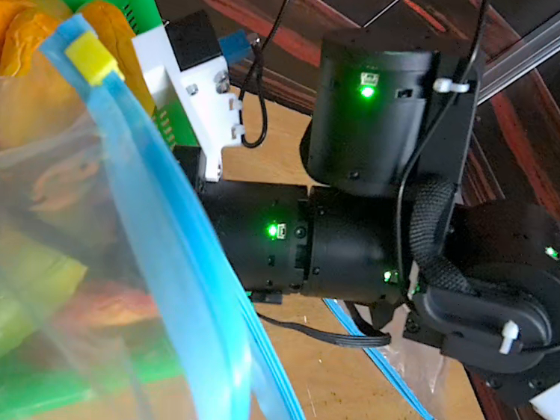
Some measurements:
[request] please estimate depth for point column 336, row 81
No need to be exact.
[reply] around 8 inches
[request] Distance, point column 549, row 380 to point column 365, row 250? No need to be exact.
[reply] around 4 inches
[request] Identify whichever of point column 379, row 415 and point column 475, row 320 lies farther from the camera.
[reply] point column 379, row 415
